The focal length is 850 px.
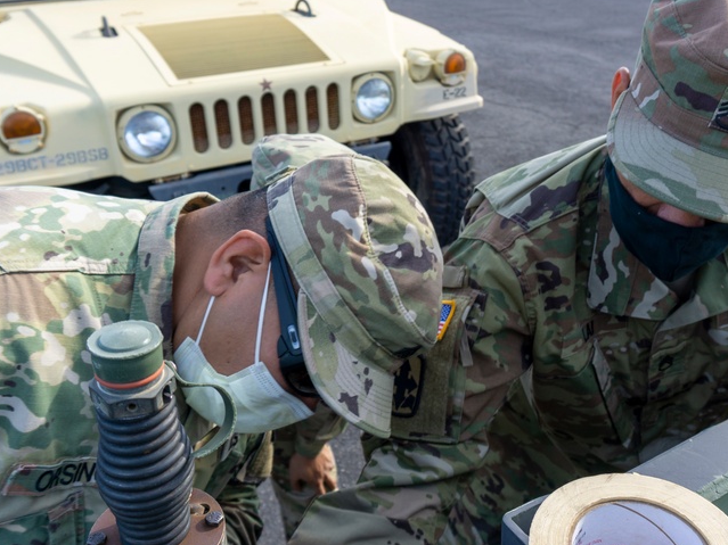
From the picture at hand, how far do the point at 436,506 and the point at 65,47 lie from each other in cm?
267

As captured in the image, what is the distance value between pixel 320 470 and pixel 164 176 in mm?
1688

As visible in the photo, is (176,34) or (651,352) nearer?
(651,352)

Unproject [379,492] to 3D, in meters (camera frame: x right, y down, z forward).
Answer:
(0.03, 0.43, 1.64)

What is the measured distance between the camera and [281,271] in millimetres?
1219

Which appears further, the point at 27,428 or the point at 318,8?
the point at 318,8

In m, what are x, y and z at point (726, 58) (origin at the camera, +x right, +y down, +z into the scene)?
(0.61, -0.36, 1.39)

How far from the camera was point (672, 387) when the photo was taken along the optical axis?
2028mm

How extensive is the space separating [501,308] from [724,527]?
0.94m

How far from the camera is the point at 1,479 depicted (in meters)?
1.15

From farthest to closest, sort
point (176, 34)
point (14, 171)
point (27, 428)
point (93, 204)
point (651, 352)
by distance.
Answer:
1. point (176, 34)
2. point (14, 171)
3. point (651, 352)
4. point (93, 204)
5. point (27, 428)

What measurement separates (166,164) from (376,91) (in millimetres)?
971

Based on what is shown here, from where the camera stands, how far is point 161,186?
11.1 feet

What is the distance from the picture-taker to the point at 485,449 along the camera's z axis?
1.73 meters

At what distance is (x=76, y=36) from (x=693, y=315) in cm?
282

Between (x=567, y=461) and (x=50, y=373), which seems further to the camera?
(x=567, y=461)

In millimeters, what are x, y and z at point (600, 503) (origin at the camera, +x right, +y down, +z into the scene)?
(241, 235, 845)

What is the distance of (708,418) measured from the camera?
211 centimetres

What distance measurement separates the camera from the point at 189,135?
3.41 meters

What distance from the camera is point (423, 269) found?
1.20 metres

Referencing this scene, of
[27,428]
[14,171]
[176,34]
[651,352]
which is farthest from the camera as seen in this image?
[176,34]

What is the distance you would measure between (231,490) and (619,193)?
0.97 metres

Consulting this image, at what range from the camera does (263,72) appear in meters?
3.52
